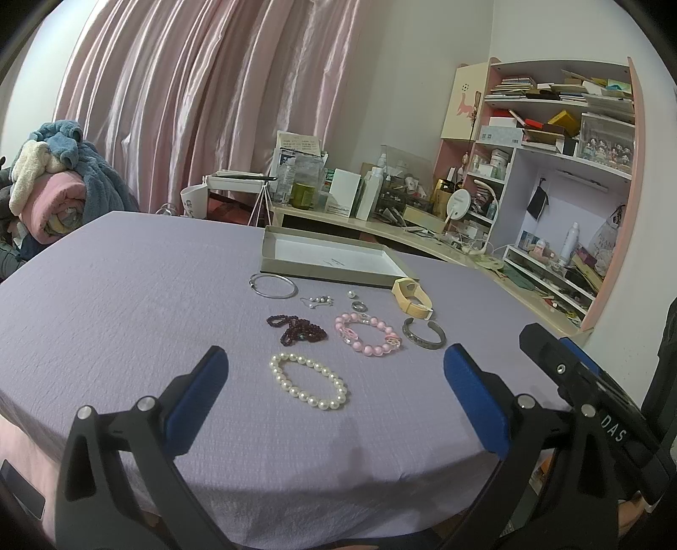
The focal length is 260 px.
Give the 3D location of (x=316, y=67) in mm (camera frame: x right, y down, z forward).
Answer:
(-107, -1059, 997)

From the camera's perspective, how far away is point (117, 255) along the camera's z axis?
1.084 ft

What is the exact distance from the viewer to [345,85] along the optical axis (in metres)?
1.010

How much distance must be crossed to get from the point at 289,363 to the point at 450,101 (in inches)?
67.21

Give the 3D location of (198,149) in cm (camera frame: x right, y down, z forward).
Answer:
(-65.0, -59.2, 98.1)

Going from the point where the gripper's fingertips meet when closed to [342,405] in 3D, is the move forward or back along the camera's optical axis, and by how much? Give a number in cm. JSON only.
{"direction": "forward", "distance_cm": 8.8}

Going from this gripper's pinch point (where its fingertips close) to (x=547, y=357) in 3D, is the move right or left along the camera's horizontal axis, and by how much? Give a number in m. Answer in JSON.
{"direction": "right", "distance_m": 0.114}

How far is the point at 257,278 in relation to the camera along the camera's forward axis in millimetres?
396

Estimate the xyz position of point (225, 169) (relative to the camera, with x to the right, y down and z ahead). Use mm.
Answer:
(-542, -521, 1100)

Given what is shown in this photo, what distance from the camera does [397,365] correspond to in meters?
0.288

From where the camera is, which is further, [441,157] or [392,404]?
[441,157]

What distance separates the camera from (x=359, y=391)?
241mm

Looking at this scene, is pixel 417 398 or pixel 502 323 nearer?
pixel 417 398

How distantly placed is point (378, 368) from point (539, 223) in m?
1.218

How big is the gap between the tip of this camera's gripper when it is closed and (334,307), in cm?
24.3

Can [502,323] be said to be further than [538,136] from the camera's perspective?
No

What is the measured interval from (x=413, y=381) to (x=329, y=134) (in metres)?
1.183

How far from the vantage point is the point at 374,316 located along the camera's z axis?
37.9 cm

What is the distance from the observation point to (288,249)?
0.541 metres

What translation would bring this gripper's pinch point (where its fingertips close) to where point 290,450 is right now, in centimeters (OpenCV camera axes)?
(-3.6, 9.8, 3.3)

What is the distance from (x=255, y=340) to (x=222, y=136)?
3.810ft

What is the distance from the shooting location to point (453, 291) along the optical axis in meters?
0.563

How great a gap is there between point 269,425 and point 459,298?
0.486 meters

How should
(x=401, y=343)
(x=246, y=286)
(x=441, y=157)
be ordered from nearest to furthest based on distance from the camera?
(x=401, y=343), (x=246, y=286), (x=441, y=157)

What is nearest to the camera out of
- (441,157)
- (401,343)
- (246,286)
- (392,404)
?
(392,404)

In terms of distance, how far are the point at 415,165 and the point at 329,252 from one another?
1.029 meters

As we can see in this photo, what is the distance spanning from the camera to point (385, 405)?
0.228 metres
